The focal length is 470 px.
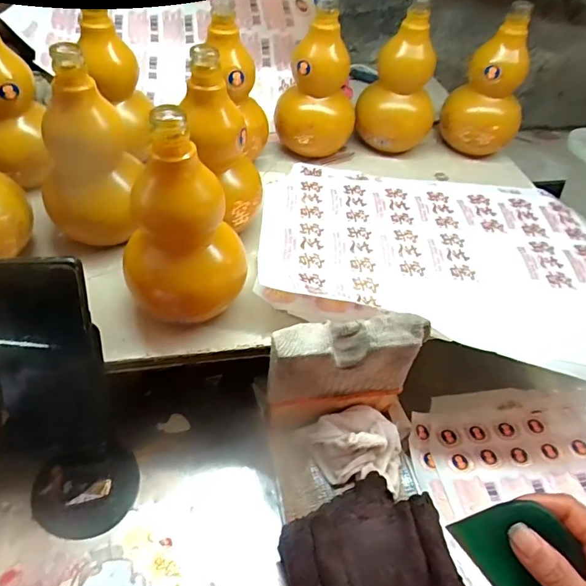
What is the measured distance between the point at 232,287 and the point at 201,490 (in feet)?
0.66

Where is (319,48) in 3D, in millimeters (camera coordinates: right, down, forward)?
(30, -275, 530)

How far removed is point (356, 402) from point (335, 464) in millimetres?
61

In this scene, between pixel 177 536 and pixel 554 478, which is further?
pixel 554 478

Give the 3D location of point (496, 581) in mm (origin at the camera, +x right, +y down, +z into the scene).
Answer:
(133, 189, 307)

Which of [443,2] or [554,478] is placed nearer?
[554,478]

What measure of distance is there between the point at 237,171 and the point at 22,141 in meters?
0.23

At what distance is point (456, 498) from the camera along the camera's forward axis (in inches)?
18.17

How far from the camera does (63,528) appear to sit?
403 mm

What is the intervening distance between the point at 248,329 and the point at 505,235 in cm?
32.5

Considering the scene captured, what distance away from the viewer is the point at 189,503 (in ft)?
1.43

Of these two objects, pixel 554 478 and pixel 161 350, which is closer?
pixel 161 350

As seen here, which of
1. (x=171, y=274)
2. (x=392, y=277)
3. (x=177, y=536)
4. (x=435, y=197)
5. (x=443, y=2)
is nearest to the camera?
(x=171, y=274)

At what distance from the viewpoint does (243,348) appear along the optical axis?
1.316 ft

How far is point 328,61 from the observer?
53.8 cm

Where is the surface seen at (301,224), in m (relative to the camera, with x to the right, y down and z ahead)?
(0.009, -0.076, 0.522)

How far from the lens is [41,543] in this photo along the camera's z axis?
1.297 feet

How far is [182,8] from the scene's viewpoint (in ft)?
2.04

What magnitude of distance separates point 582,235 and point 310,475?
0.42 m

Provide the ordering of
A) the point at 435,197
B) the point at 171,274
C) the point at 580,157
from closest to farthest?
the point at 171,274, the point at 435,197, the point at 580,157

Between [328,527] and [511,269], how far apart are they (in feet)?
1.06

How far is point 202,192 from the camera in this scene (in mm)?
343

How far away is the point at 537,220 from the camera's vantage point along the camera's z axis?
56.3cm
